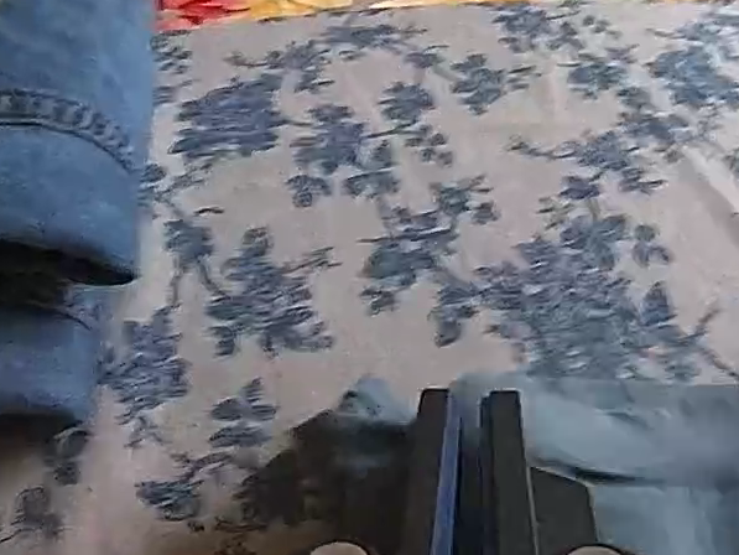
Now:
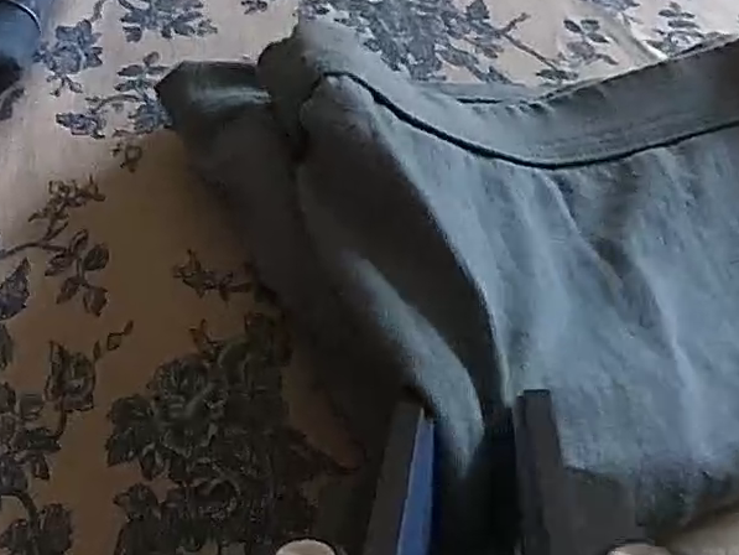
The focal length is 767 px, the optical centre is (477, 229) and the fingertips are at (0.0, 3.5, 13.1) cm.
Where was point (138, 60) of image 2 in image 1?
[235, 391]
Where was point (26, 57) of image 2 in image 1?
[87, 393]
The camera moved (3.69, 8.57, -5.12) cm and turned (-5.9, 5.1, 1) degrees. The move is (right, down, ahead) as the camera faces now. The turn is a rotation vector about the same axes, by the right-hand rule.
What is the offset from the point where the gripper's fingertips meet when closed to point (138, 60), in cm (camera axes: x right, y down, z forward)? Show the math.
In image 1: (235, 391)
Lens distortion: too large to triangulate
Estimated depth ≈ 25.0 cm
Right of the camera ≈ -12.1 cm
Down from the camera ≈ -6.0 cm
Offset = (right, down, depth) - fingertips = (-12.1, -6.0, 25.0) - (0.0, 3.5, 13.1) = (-12.1, -9.5, 11.9) cm
Is that point where the fingertips would close? no
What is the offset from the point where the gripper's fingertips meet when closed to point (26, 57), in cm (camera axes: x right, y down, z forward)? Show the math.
In image 1: (87, 393)
Lens distortion: too large to triangulate
Estimated depth ≈ 22.4 cm
Right of the camera ≈ -15.4 cm
Down from the camera ≈ -5.9 cm
Offset = (right, down, depth) - fingertips = (-15.4, -5.9, 22.4) - (0.0, 3.5, 13.1) = (-15.4, -9.4, 9.3) cm
Is that point where the fingertips would close? no
